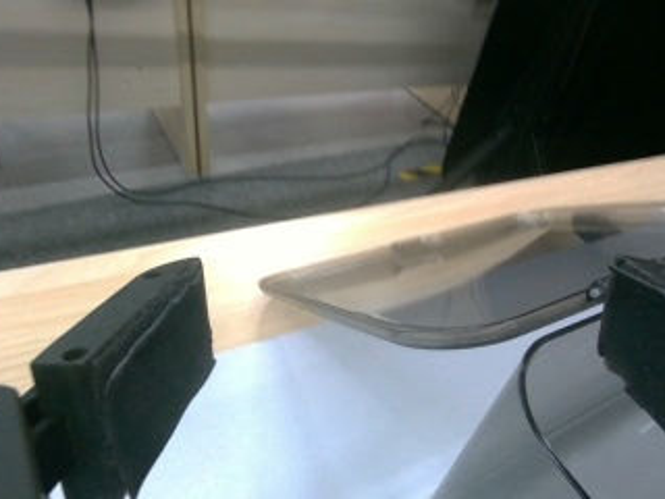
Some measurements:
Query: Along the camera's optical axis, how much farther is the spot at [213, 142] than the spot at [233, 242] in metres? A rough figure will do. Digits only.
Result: 1.3
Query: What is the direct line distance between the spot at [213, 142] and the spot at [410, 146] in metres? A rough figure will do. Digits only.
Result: 0.8
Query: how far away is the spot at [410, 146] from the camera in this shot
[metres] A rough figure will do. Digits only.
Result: 1.8
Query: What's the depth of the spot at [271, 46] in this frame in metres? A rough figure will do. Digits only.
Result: 1.3
